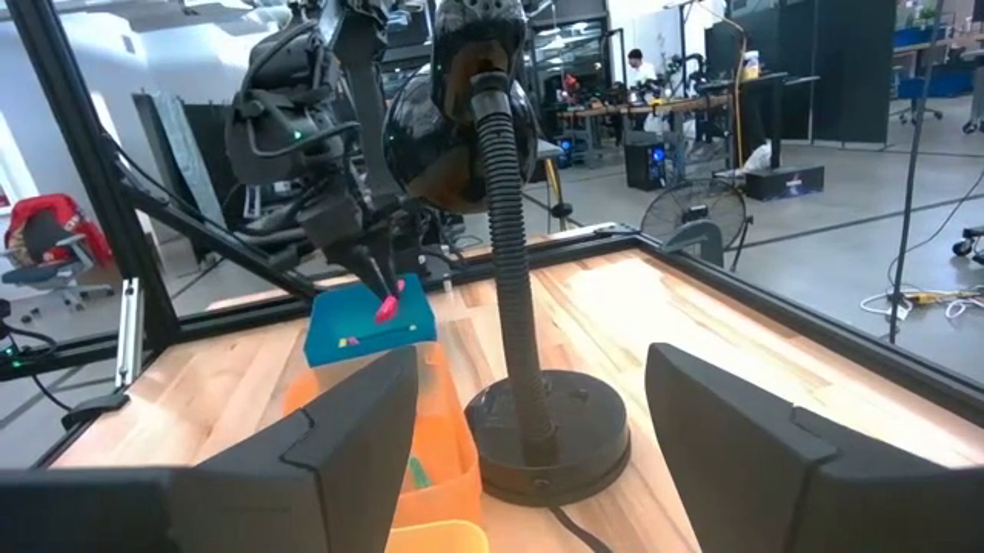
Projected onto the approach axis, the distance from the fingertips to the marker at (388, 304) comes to 39.2 centimetres.
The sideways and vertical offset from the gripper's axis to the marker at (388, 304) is 11.8 centimetres left and 15.4 centimetres down.
